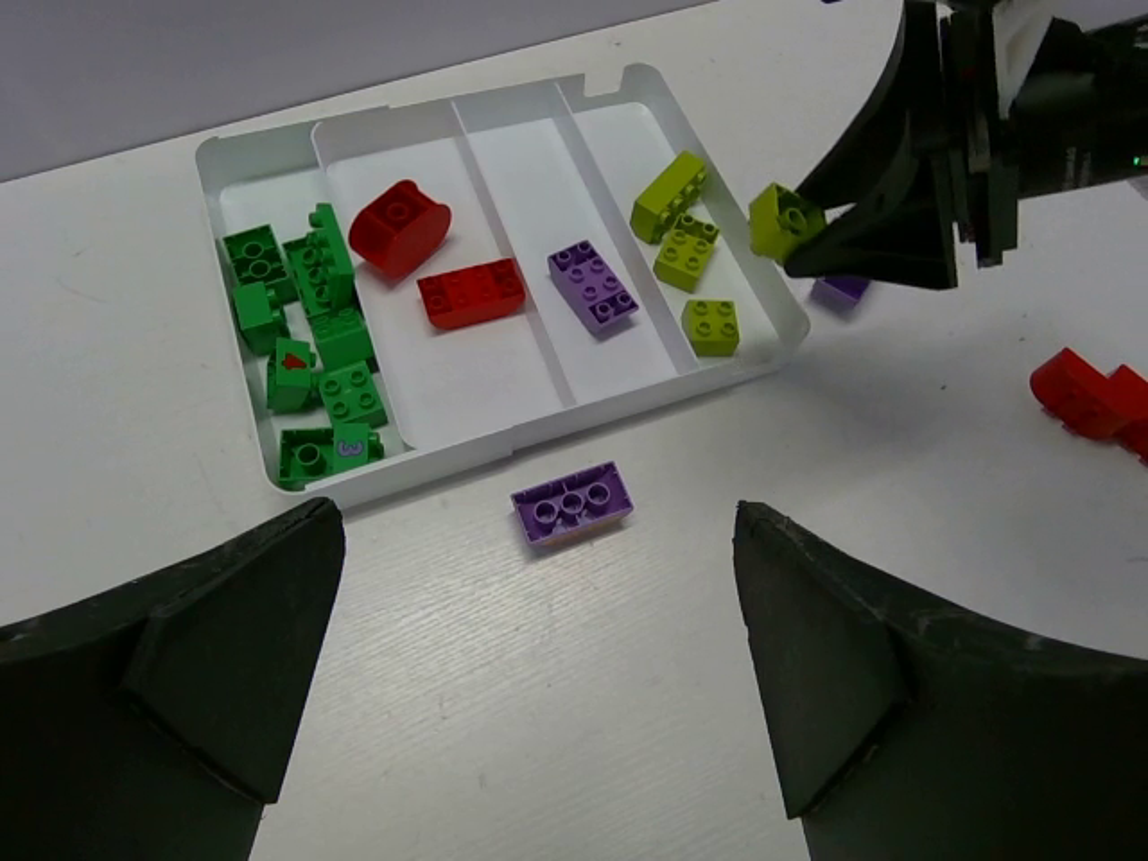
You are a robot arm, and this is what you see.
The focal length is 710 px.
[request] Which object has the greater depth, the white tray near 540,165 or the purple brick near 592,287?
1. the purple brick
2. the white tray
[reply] 2. the white tray
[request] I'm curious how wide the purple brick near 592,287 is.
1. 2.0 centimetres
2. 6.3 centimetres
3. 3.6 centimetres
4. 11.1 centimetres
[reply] 3. 3.6 centimetres
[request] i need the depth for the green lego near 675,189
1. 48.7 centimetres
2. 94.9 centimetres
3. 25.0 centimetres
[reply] 1. 48.7 centimetres
